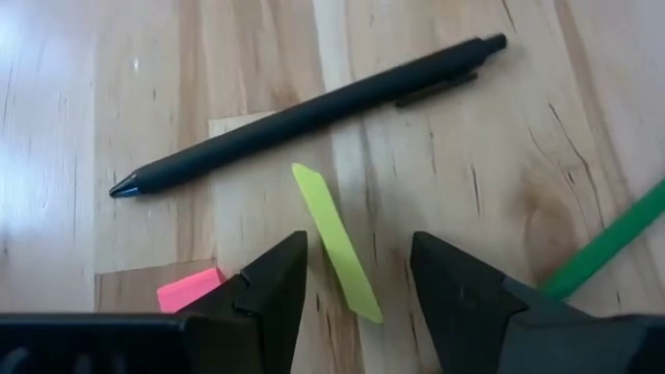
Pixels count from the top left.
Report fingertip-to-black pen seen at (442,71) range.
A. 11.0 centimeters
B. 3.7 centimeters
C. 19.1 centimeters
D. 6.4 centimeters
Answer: D
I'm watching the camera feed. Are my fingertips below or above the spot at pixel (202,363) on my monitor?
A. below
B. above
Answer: B
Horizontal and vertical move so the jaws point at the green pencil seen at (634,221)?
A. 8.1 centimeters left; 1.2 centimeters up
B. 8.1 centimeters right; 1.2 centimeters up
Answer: B
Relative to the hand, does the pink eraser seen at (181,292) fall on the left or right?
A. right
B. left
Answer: B
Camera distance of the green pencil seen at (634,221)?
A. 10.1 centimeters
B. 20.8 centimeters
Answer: A
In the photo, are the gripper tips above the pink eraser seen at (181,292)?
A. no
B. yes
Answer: B
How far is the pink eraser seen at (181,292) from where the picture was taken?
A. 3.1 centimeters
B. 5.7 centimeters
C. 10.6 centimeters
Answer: C
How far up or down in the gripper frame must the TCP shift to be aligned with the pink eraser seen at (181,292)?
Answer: 1.2 centimeters down
